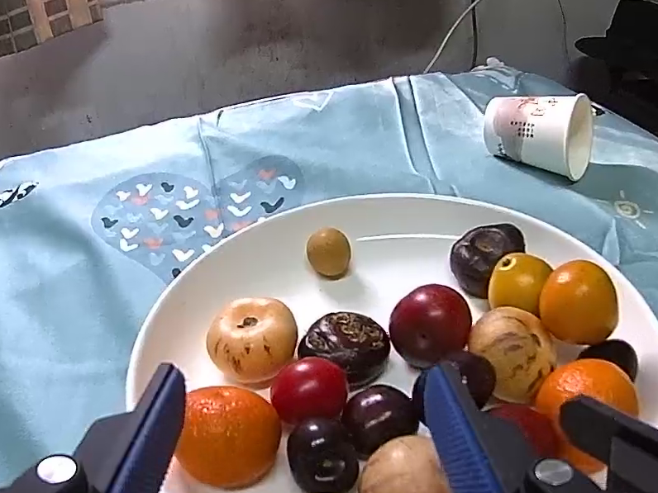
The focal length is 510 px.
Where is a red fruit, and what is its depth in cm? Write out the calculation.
Position in the image: (434, 319)
Edges: (392, 344), (467, 303)
Apparent span = √((467 − 392)² + (344 − 303)²) = 85 px
Real span ≈ 4.0 cm
Distance from the camera = focal length × real span / apparent span = 510 × 4.0 / 85 = 24.0 cm
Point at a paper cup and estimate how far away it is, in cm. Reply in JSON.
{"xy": [544, 133], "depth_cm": 36.3}
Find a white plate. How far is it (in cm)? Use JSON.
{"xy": [402, 237], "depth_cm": 31.4}
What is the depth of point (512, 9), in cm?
102.8
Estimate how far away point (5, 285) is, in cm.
31.8
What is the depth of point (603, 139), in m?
0.416
